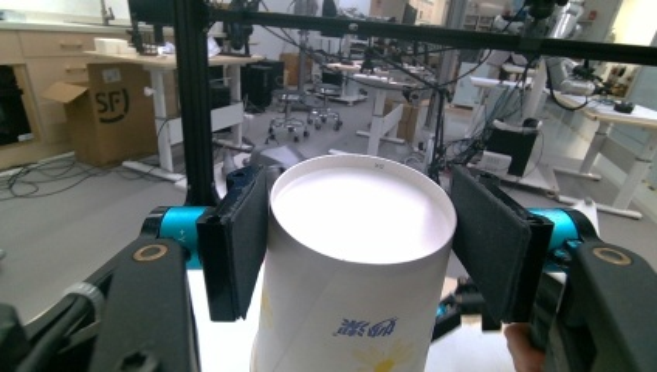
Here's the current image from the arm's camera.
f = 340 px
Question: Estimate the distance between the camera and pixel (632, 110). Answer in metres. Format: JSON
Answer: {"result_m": 2.18}

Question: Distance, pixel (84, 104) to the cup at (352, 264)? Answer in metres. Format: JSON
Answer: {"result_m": 2.50}

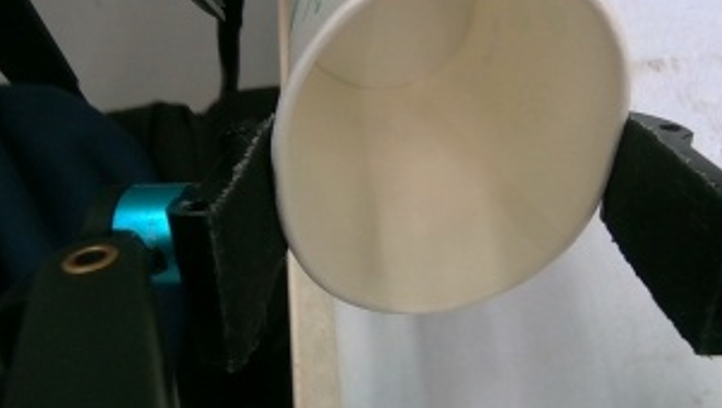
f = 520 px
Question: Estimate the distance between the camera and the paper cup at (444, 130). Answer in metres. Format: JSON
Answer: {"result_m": 0.13}

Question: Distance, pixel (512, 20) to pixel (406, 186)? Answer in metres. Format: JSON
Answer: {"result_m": 0.04}

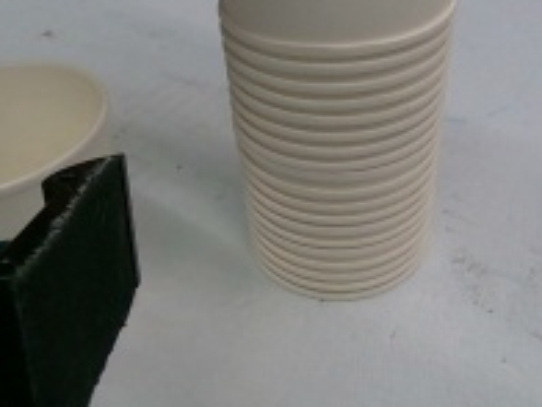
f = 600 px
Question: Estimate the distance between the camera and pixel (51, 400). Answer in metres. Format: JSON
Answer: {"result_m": 0.08}

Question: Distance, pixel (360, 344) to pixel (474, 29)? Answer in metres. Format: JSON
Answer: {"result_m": 0.26}

